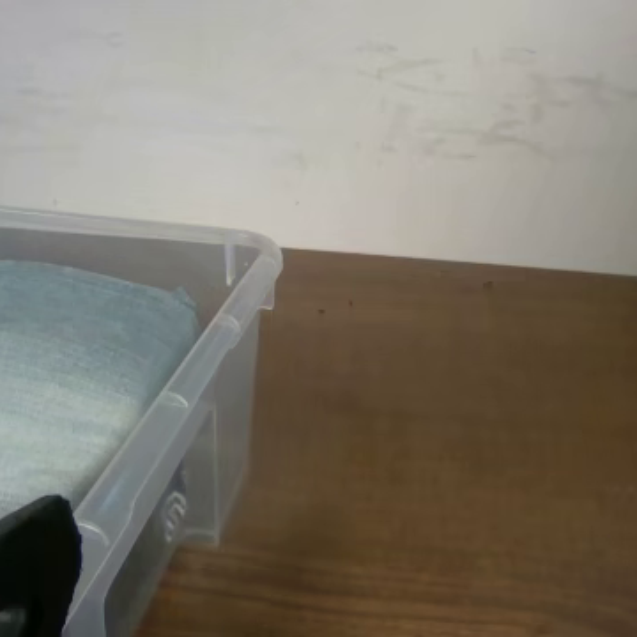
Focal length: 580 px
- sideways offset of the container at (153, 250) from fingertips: Left 108 millimeters.
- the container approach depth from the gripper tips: 223 millimeters.
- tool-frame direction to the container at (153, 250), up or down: Down.
